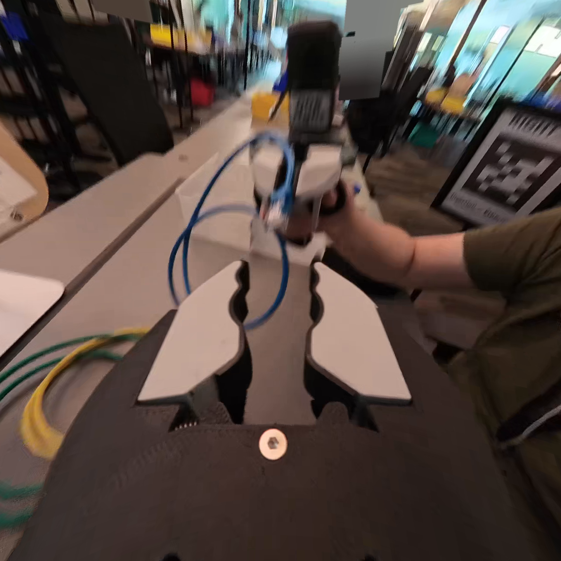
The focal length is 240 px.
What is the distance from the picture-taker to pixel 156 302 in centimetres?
37.5

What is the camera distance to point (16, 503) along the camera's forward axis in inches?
8.26

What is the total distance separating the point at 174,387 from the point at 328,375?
43 mm

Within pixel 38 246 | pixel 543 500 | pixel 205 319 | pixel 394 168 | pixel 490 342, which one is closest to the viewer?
pixel 205 319

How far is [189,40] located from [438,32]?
450.1cm

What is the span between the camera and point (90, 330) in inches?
12.89

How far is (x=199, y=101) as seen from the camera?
3.848m

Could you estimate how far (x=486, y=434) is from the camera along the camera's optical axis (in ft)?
1.125

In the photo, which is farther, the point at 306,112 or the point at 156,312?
the point at 156,312

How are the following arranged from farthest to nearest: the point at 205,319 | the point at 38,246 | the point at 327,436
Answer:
the point at 38,246 > the point at 205,319 > the point at 327,436

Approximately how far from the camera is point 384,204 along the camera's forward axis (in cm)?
243.1

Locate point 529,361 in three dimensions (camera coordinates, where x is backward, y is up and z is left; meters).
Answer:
(-0.320, -0.110, -0.339)

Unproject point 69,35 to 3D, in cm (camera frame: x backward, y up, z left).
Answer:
(-65.1, 67.7, 58.3)

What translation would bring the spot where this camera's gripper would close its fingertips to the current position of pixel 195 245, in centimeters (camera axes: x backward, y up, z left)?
(-34.1, 6.2, 17.4)

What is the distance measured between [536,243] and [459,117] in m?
4.614

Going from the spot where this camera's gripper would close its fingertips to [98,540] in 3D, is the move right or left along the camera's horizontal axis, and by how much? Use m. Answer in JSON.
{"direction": "left", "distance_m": 0.029}

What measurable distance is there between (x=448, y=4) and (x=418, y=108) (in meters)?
2.480

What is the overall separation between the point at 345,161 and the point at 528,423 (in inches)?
15.85

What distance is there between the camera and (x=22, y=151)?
0.284 m

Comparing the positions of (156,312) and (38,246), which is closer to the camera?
(156,312)

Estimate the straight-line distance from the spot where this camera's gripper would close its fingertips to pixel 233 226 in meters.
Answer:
0.346

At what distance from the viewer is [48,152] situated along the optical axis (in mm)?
1874

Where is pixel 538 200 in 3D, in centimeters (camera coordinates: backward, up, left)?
(-59.1, 20.2, -64.9)

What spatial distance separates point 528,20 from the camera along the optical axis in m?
4.051

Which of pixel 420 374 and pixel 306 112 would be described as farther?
pixel 306 112

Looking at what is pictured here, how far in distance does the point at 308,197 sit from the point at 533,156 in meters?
0.764

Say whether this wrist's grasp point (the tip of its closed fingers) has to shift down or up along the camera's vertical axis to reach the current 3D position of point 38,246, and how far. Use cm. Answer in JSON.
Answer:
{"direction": "up", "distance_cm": 5.0}
